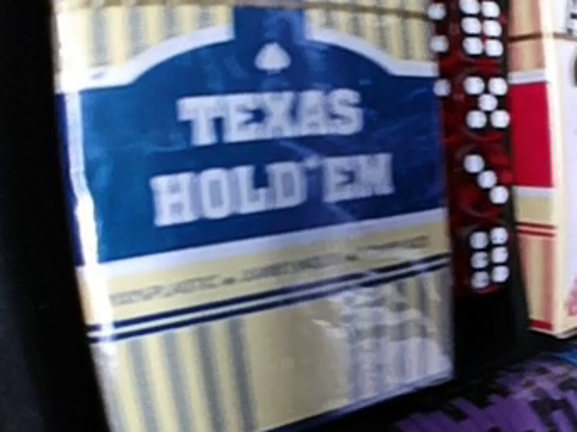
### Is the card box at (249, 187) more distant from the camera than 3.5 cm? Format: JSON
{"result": true}

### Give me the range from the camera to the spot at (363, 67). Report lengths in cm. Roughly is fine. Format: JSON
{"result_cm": 9}

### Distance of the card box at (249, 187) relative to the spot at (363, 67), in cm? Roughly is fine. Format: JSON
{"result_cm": 3}

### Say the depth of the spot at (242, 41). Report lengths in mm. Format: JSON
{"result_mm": 84}

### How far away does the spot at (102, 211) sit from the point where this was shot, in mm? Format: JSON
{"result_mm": 78}

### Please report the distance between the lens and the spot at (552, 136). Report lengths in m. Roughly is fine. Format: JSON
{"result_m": 0.12}

